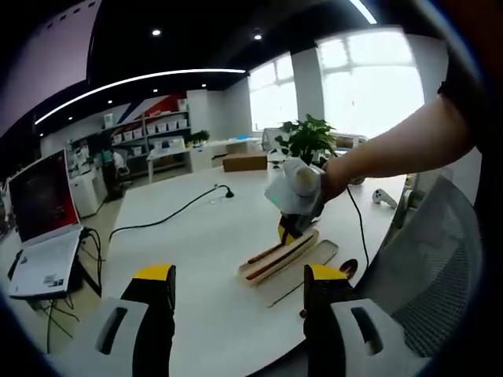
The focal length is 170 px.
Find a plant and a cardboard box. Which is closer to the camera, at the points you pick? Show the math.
Plant: at (310, 137), depth: about 99.5 cm
Cardboard box: at (240, 161), depth: about 111.2 cm
Depths: 99.5 < 111.2
Closer: plant
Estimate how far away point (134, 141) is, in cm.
454.0
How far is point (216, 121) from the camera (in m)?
5.750
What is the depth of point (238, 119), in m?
5.187
